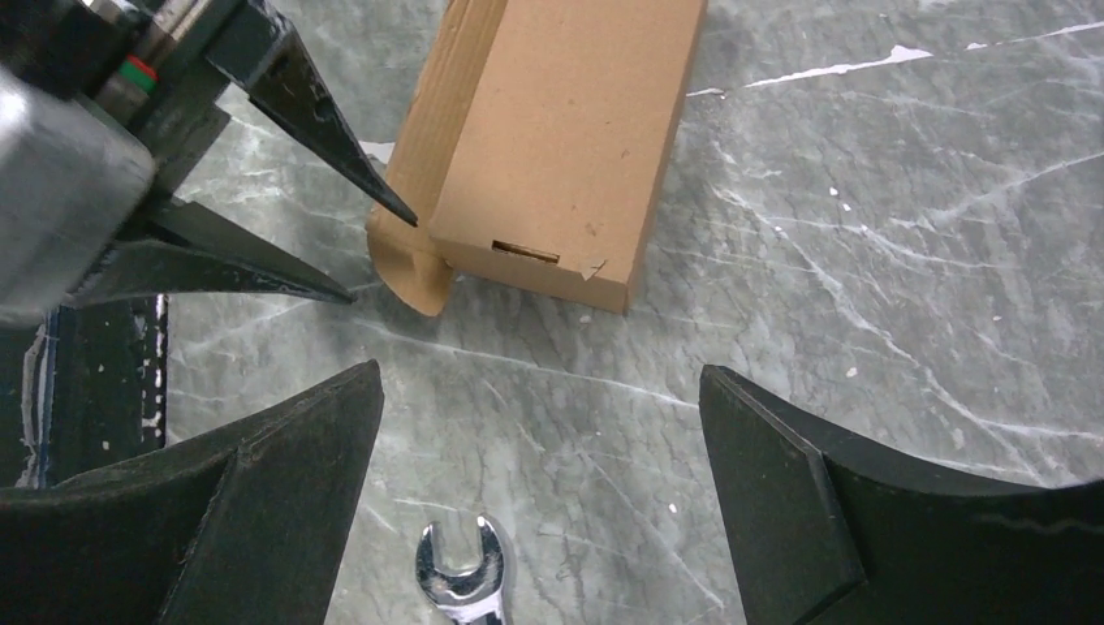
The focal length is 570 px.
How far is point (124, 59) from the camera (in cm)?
13.6
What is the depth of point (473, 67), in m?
0.273
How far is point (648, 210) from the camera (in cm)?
24.5
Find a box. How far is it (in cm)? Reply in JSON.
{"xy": [526, 168], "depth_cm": 25.0}
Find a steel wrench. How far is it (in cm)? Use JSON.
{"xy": [465, 593], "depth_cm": 25.6}
